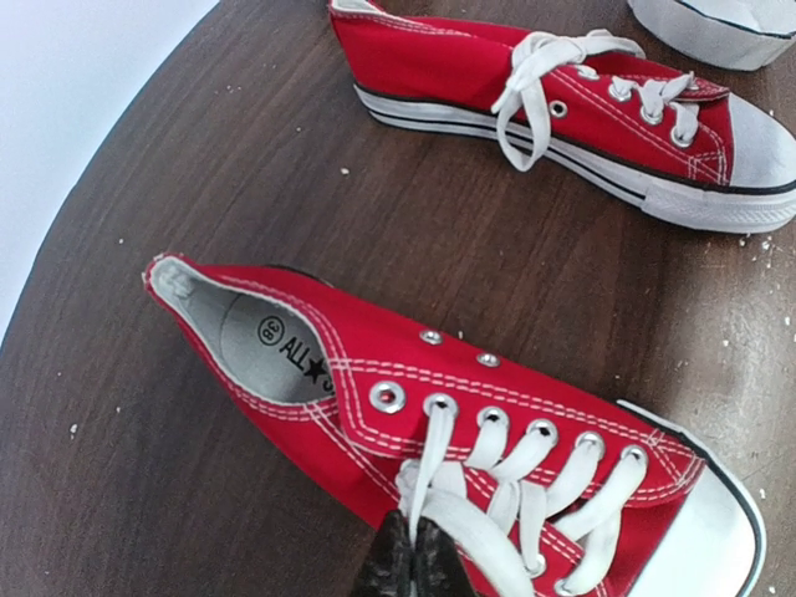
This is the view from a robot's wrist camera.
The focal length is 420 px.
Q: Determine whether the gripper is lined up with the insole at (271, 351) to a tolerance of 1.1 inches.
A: nope
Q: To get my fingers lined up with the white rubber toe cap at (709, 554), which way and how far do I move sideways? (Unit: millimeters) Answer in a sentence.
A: To be in line with the white rubber toe cap at (709, 554), the fingertips should slide 96 millimeters right.
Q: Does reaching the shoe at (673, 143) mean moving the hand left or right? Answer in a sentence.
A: With respect to the fingers, the shoe at (673, 143) is located on the right.
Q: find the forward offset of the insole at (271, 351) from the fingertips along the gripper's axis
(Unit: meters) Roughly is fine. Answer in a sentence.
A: The gripper's remaining advance to be level with the insole at (271, 351) is 0.09 meters.
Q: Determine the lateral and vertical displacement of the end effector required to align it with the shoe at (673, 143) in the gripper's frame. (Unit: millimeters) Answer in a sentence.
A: Aligning the claw with the shoe at (673, 143) in the gripper's own frame takes 106 millimeters right and 92 millimeters up.
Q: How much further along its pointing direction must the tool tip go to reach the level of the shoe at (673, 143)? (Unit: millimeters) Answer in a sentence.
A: Projected onto the approach axis, the distance from the fingertips to the shoe at (673, 143) comes to 92 millimeters.
